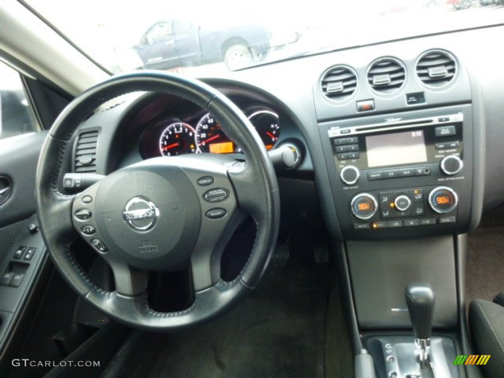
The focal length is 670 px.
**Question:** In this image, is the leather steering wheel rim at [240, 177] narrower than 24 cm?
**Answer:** No

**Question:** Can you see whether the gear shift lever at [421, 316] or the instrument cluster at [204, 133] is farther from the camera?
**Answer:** instrument cluster

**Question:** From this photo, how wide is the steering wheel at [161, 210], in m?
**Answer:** 0.390

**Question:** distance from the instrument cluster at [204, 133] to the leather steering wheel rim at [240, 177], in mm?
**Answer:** 342

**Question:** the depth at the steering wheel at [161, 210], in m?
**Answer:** 1.031

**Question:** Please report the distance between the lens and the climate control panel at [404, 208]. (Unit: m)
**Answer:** 1.128

